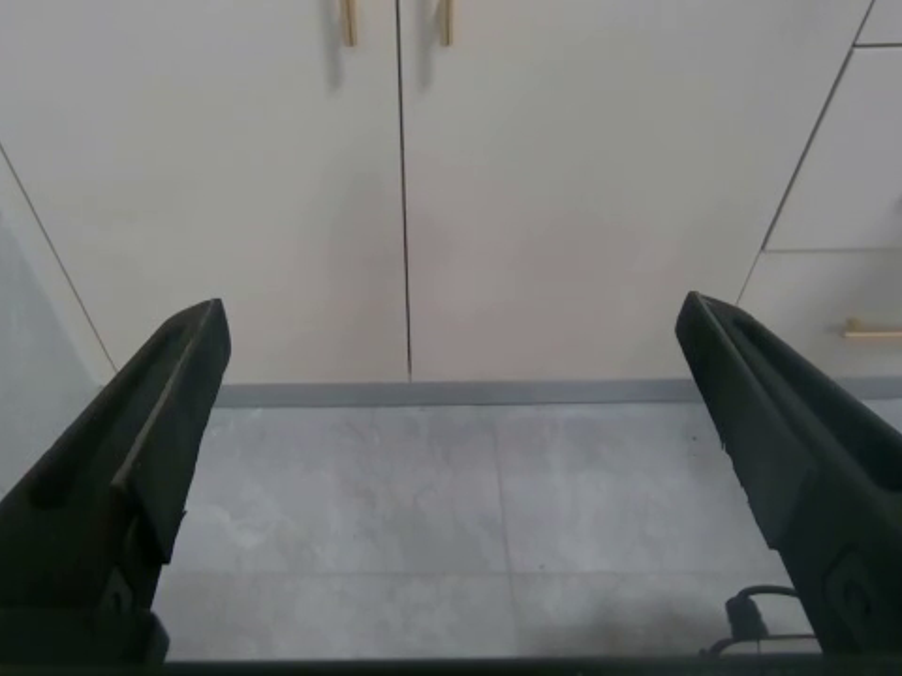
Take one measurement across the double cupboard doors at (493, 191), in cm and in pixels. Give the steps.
Physical size ≈ 81.0 cm
Edge pixels: (27, 191), (782, 191)
Size in pixels = 782 − 27 = 755 px
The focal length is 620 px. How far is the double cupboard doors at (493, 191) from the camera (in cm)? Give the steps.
Distance = focal length × physical size / size in pixels = 620 × 81.0 / 755 = 66.5 cm
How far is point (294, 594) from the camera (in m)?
0.790
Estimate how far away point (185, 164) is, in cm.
63.1
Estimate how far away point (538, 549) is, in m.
0.828
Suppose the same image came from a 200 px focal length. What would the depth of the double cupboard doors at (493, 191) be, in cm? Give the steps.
Distance = focal length × physical size / size in pixels = 200 × 81.0 / 755 = 21.5 cm
